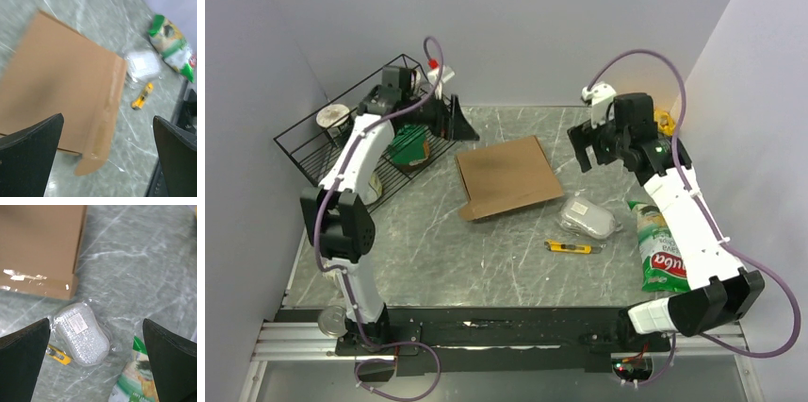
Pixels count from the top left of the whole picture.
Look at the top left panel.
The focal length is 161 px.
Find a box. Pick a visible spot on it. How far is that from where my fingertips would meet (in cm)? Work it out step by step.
Where the fingertips would meet: pixel (107, 118), depth ≈ 14.9 cm
Box: pixel (57, 90), depth ≈ 31.7 cm
Forward = object depth − fingertip depth = 31.7 − 14.9 = 16.8 cm
Right of the fingertips ≈ -10.5 cm
Down from the fingertips ≈ -3.5 cm
Straight-line distance = √(forward² + right² + down²) = √(16.8² + (-10.5)² + (-3.5)²) = 20.1 cm
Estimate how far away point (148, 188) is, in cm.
48.7
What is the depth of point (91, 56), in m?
0.37
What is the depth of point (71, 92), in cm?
33.0
